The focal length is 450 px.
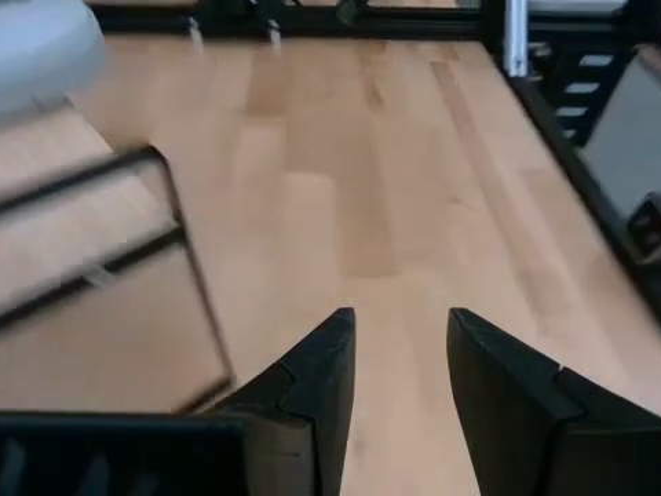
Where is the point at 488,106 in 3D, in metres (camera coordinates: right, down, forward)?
(0.191, -0.171, 0.533)

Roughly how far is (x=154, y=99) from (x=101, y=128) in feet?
0.240

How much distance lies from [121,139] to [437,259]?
0.342 metres

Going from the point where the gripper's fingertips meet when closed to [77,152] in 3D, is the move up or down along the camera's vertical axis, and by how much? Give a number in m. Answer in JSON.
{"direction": "up", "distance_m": 0.065}

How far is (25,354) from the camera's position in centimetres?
30.2

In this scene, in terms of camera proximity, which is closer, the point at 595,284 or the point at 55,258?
the point at 55,258

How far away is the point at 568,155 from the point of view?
0.460 m

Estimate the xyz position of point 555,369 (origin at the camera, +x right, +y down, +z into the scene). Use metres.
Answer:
(0.037, 0.020, 0.071)

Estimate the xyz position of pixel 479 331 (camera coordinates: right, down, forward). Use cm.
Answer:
(3.0, 1.7, 8.8)

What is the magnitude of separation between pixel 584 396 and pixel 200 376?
268mm

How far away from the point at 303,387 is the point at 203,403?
0.237 meters

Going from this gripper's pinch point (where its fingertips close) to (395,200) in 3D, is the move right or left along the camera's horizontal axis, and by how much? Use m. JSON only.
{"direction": "right", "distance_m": 0.046}

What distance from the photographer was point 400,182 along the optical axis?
431 millimetres

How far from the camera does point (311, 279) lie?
349 millimetres

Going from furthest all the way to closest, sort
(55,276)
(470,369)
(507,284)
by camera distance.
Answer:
(507,284), (55,276), (470,369)

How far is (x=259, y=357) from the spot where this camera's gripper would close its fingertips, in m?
0.211

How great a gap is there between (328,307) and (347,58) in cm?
41.0

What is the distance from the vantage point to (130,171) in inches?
6.22

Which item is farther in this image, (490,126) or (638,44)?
(638,44)

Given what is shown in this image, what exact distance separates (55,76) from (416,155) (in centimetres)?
32.7

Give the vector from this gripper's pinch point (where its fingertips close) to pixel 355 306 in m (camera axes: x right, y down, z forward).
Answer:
(0.004, 0.023, 0.223)

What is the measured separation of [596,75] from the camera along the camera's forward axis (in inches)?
26.82

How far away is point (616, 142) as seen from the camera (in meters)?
1.909

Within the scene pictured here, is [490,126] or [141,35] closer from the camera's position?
[490,126]

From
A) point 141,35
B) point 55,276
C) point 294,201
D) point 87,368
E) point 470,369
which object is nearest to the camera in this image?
point 470,369

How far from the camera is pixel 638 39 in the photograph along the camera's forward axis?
65.0 cm

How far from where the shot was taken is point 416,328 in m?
0.319
